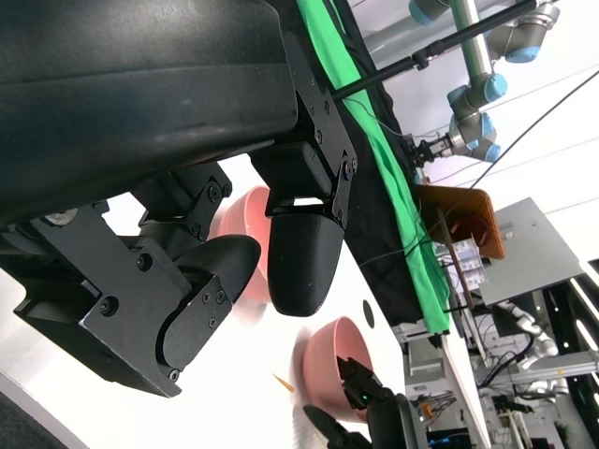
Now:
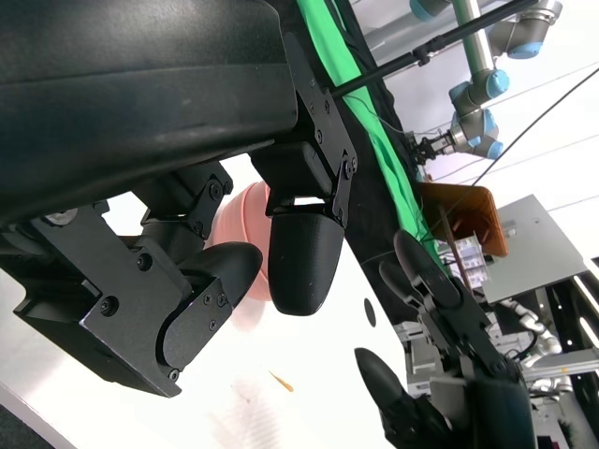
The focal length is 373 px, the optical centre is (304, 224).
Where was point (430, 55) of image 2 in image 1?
[428, 59]
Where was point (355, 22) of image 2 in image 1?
[354, 26]
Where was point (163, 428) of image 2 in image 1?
[166, 428]
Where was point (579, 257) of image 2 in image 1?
[576, 260]
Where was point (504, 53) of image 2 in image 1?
[502, 57]
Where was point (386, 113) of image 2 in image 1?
[385, 116]
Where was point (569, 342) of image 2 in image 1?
[565, 345]
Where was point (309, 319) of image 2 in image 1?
[308, 320]
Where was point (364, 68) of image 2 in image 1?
[364, 72]
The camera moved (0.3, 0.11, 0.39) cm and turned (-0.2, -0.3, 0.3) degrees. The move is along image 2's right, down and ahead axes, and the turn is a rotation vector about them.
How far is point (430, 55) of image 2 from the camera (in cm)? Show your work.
Match in image 1: (428, 59)
Lens distortion: small
Without the rotation = (428, 59) rotated by (0.2, 0.3, -0.3) degrees = (429, 56)
Parallax in x = 429 - 430 = -1 px, too small to triangulate
Estimated depth ≈ 92.0 cm
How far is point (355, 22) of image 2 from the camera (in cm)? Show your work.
Match in image 1: (354, 26)
Lens distortion: small
Without the rotation = (354, 26) rotated by (0.2, 0.3, -0.3) degrees = (355, 24)
Parallax in y = 24 - 22 = 2 px, too small to triangulate
Estimated depth ≈ 133.2 cm
